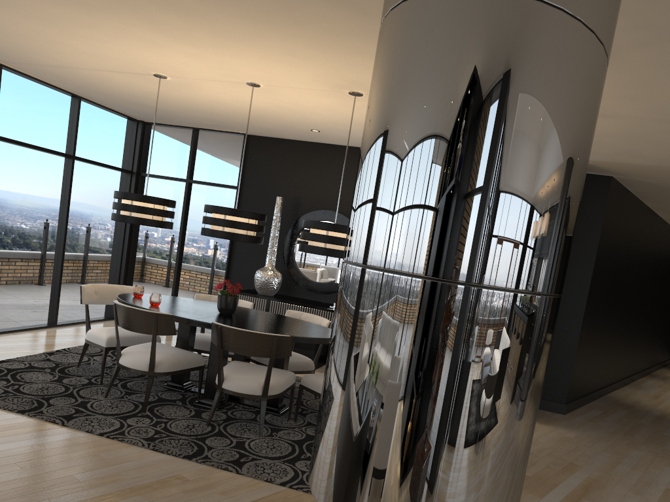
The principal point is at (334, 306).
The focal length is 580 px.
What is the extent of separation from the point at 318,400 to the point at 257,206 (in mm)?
3057

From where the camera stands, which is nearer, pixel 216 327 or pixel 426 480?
pixel 426 480

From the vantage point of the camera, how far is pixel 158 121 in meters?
7.58

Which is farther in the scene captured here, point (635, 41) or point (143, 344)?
point (143, 344)

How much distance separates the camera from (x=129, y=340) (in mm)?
5114

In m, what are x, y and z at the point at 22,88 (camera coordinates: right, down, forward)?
(-3.23, -2.25, 5.97)

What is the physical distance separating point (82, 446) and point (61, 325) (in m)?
3.85

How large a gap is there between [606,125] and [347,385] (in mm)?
4015

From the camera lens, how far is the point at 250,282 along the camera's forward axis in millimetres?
7590

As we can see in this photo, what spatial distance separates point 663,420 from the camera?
283 inches

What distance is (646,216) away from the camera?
820 centimetres

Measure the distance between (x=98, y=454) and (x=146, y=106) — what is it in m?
4.53

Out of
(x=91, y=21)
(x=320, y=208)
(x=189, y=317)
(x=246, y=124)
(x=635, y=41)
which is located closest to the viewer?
(x=635, y=41)

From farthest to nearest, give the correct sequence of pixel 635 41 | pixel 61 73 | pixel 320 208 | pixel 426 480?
pixel 320 208 → pixel 61 73 → pixel 635 41 → pixel 426 480

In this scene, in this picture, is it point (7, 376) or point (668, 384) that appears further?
point (668, 384)

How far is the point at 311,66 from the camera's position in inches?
162

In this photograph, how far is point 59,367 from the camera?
5280mm

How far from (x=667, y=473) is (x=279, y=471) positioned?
3554 mm

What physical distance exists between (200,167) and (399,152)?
686 cm

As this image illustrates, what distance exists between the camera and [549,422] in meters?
6.18

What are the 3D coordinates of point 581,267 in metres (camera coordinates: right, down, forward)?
(2.78, -0.44, 6.51)

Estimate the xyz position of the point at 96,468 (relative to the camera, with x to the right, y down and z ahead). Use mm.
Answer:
(-1408, 957, 3410)

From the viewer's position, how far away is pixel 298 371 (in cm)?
524
